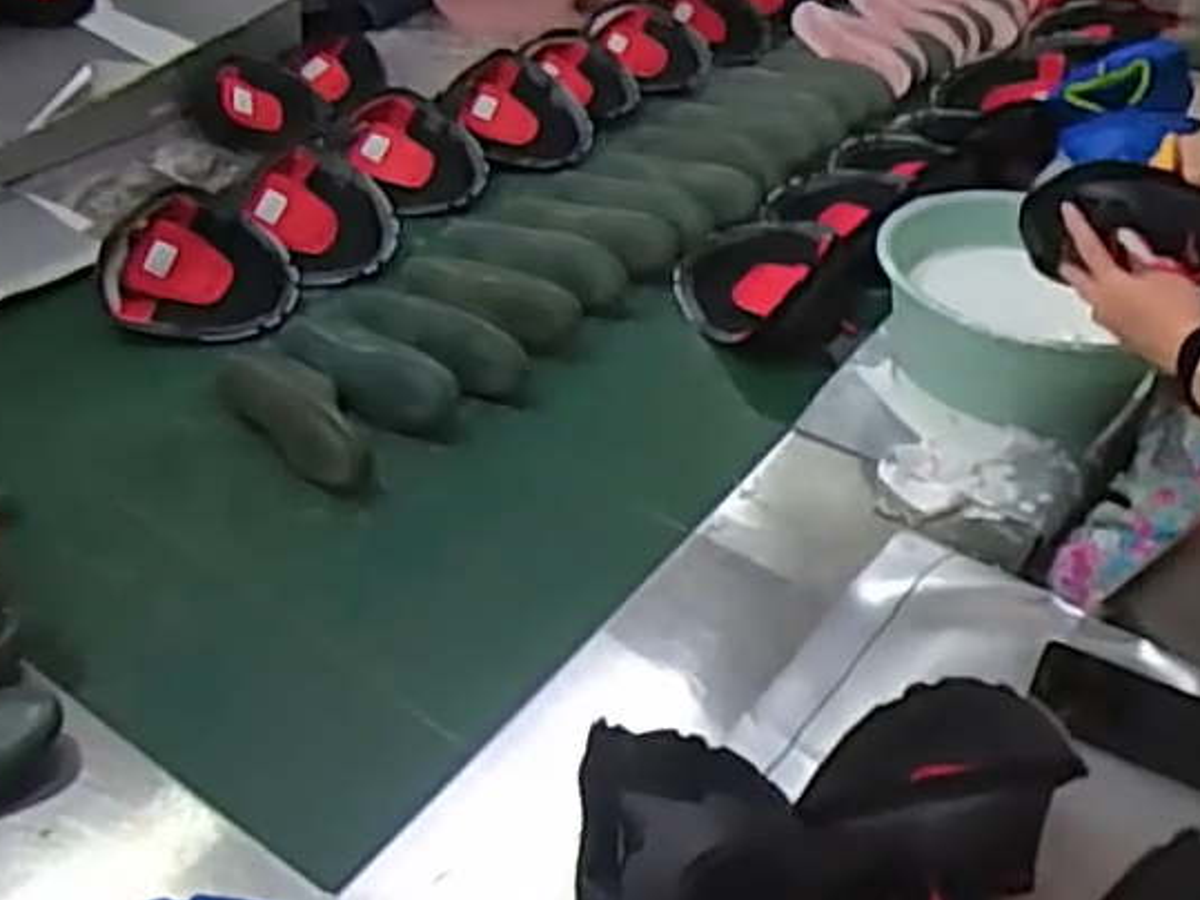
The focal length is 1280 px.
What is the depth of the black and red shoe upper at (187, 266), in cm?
138.2
